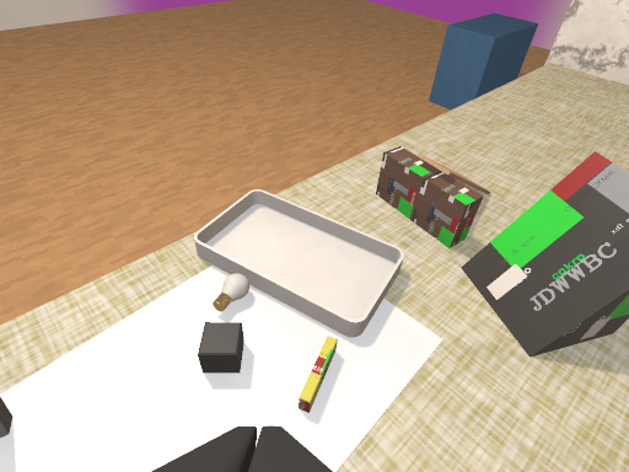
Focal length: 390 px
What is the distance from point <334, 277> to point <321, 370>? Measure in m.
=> 0.125
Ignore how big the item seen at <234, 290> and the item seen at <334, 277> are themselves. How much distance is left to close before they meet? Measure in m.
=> 0.005
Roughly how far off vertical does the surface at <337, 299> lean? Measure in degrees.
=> 90
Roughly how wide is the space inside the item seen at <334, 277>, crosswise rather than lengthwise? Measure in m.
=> 0.115
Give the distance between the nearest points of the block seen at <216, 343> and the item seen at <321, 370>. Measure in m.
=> 0.061
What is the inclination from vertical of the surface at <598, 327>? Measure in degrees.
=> 0
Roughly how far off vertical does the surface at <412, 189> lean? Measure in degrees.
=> 0
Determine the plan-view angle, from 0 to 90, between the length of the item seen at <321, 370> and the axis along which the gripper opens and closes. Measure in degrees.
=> 66
